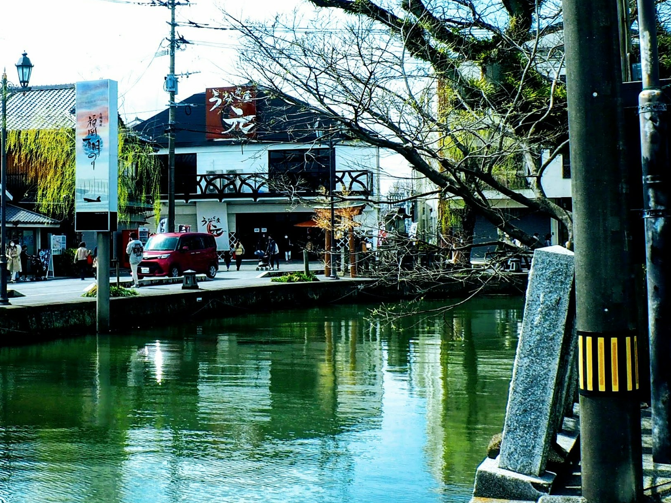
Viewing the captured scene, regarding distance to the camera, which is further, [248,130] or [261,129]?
[248,130]

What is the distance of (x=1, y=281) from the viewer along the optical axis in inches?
933

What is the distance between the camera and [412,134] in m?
10.8

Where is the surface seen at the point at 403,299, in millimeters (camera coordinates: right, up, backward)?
(783, -572, -13207)

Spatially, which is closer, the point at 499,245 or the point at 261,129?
the point at 499,245

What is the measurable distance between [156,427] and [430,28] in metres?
5.42

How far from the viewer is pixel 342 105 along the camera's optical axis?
420 inches

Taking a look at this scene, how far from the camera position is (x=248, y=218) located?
50626 millimetres

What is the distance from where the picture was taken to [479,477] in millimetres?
6402

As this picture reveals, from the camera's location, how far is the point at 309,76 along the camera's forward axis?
10616 millimetres

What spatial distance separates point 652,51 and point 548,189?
5.44ft

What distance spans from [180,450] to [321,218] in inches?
966

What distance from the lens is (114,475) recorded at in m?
9.52

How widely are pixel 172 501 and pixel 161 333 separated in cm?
1513

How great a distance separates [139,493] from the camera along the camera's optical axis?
29.0ft

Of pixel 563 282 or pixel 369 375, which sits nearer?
pixel 563 282

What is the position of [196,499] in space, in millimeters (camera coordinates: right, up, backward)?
(-1121, -1997, -8650)

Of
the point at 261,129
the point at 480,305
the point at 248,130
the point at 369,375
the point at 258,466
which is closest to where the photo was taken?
the point at 258,466

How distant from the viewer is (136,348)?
2028 centimetres

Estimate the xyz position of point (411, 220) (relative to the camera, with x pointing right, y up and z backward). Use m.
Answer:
(0.95, 0.42, -14.33)

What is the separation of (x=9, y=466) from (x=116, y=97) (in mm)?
15519

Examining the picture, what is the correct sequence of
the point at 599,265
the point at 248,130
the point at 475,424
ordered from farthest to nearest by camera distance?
the point at 248,130 → the point at 475,424 → the point at 599,265

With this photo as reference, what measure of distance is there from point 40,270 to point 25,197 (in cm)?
606
